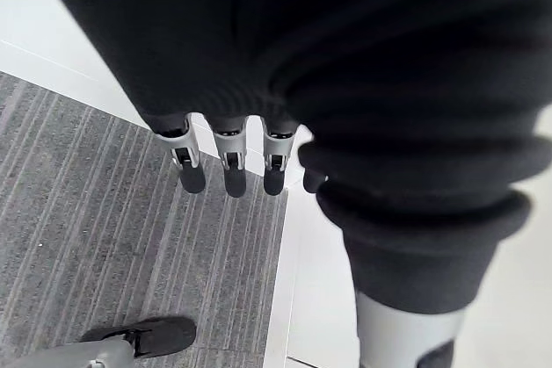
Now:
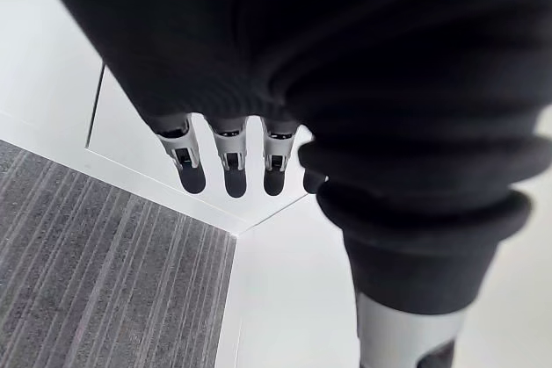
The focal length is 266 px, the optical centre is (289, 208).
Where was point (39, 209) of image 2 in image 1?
[109, 163]
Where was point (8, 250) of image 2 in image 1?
[88, 201]
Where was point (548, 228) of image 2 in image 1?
out of view
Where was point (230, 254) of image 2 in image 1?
[282, 206]
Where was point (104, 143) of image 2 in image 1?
hidden
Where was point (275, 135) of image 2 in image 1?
on the gripper
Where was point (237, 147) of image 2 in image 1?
on the gripper
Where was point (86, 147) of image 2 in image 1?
hidden
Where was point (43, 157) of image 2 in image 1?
[106, 113]
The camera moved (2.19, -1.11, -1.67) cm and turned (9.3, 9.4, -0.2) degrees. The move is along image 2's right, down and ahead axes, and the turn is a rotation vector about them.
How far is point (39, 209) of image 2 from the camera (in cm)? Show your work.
Same point in image 1: (109, 163)
Lens distortion: small
Corrected for the turn = (109, 163) rotated by (-9.3, -9.4, 0.2) degrees = (41, 203)
Parallax in y = 203 - 209 = -6 px, too small to triangulate
Depth: about 49.2 cm
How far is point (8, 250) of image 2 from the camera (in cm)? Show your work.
Same point in image 1: (88, 201)
Lens distortion: small
Corrected for the turn = (88, 201) rotated by (-9.3, -9.4, 0.2) degrees = (6, 246)
Parallax in y = 246 - 250 = -4 px, too small to triangulate
Depth: about 44.7 cm
